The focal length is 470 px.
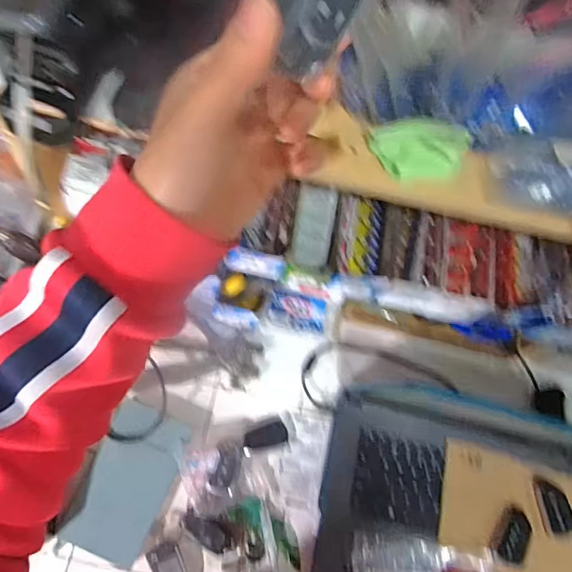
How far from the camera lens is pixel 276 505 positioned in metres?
0.58

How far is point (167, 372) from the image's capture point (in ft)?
2.03

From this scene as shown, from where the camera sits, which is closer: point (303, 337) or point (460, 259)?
point (460, 259)

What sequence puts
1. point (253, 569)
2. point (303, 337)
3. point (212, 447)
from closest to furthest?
point (253, 569) < point (212, 447) < point (303, 337)

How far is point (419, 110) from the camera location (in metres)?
0.46

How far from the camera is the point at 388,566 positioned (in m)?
0.55

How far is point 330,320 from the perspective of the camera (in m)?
0.70

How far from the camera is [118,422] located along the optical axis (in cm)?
56.6

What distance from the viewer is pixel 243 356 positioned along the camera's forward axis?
2.102 feet

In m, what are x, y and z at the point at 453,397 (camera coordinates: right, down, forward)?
(0.223, 0.157, 0.668)

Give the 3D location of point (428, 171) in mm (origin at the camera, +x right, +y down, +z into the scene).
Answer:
(125, -102, 446)

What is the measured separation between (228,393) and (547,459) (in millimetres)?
429

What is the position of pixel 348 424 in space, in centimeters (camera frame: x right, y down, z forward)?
(7.8, 18.6, 63.0)

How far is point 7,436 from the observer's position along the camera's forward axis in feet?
0.65

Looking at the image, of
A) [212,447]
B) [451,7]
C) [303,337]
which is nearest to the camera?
[451,7]

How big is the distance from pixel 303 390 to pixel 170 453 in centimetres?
19.6

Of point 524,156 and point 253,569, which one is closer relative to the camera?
point 524,156

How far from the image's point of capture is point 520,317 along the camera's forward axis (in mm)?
588

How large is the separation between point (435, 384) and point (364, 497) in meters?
0.19

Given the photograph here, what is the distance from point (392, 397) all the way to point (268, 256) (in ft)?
0.87

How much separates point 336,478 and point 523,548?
23.3 cm

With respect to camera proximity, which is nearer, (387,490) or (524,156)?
(524,156)

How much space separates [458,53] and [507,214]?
0.478 ft
